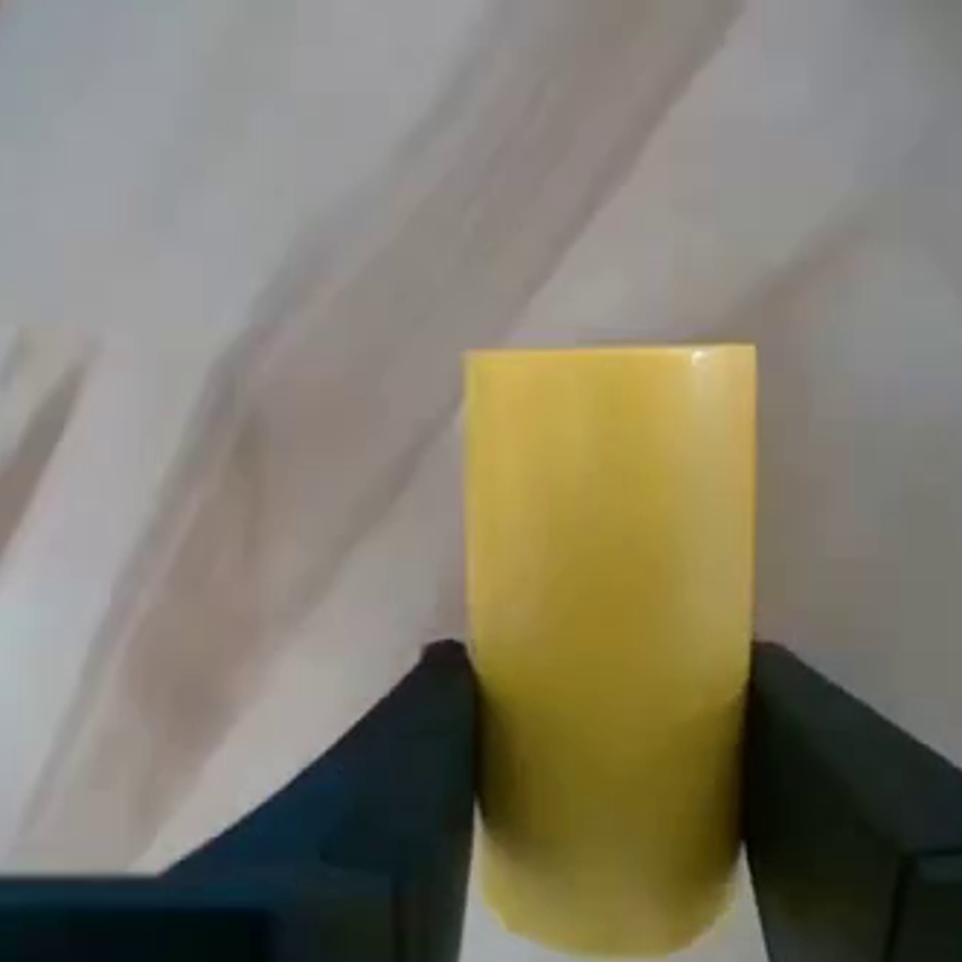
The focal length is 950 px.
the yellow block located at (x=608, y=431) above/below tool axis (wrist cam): Up by 3 centimeters
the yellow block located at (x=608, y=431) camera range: 9 centimeters
